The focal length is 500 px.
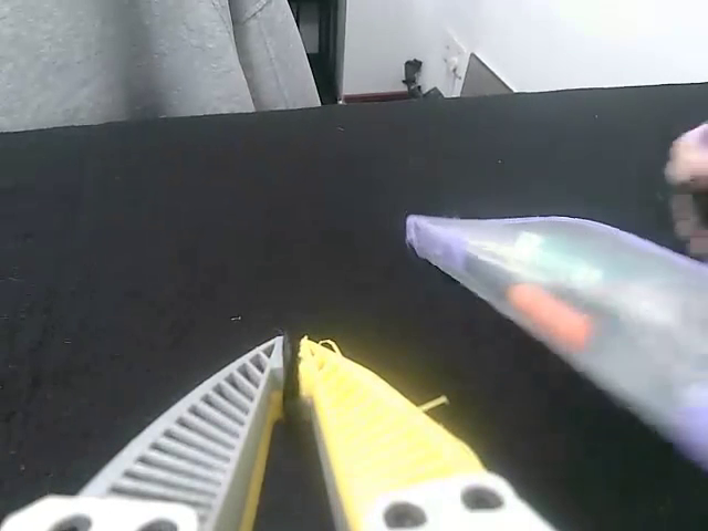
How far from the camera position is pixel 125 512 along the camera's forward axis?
7.0 cm

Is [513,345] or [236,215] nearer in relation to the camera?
[513,345]

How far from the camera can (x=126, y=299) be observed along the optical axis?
290 millimetres

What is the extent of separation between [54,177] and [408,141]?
271 millimetres

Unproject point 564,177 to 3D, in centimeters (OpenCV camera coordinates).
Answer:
(16.9, -6.2, 38.3)

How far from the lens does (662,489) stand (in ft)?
0.73

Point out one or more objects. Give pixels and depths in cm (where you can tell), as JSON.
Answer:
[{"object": "grey upholstered seat", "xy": [133, 55], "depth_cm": 47.2}, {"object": "pouch", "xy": [575, 299]}]

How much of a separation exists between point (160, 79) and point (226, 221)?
0.23 metres

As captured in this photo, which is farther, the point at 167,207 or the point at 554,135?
the point at 554,135

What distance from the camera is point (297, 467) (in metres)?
0.23

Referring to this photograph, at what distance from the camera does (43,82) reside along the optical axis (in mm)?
467

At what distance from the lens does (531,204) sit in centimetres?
36.0

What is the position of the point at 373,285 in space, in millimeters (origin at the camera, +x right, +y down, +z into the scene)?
(19, 16, 303)

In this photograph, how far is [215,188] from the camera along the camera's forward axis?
364mm

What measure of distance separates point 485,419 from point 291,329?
0.11 meters

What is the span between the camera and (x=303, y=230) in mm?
335

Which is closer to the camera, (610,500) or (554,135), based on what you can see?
(610,500)

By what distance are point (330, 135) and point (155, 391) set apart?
0.823 feet
